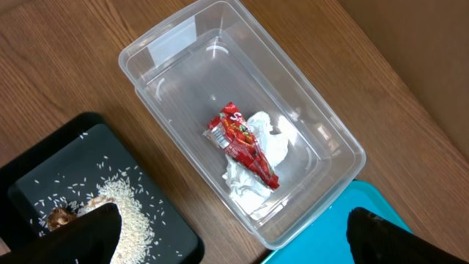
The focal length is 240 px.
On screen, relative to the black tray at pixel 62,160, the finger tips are lower.
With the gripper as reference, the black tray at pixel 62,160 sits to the left.
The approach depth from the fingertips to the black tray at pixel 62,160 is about 23.1 centimetres.
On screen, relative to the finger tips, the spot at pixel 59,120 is higher.
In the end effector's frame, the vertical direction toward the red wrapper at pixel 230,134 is down.
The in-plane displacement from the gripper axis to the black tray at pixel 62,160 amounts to 26.3 centimetres to the left and 12.2 centimetres down.
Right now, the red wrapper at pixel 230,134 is 24.4 centimetres from the gripper tips.
